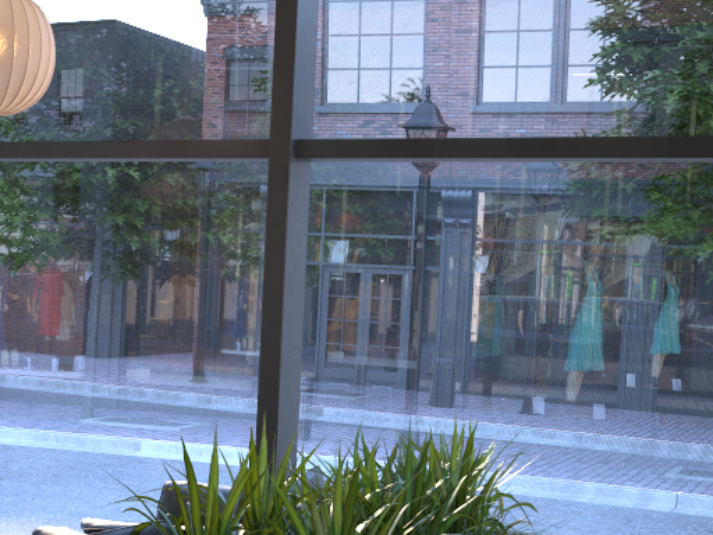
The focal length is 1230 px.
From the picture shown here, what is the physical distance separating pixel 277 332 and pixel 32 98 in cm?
137

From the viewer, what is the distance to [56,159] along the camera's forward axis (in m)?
5.74

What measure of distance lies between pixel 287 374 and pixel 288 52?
1334 millimetres

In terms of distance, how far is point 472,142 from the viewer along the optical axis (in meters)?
4.87

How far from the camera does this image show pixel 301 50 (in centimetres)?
518

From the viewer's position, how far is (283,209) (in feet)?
16.8

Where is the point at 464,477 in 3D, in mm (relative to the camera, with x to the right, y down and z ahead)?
(338, 659, 3877)

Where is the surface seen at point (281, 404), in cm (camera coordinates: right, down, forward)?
(-31, 58, 515)

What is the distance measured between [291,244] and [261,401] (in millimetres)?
672

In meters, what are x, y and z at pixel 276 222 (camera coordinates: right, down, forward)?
(-0.33, -0.19, 5.15)

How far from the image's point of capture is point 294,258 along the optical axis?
520 centimetres

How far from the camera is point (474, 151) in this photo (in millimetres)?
4865

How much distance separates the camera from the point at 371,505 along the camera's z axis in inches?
141

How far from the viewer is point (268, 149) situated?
523cm

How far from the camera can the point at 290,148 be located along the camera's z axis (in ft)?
16.8

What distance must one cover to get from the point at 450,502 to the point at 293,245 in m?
1.69

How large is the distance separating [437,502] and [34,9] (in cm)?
230
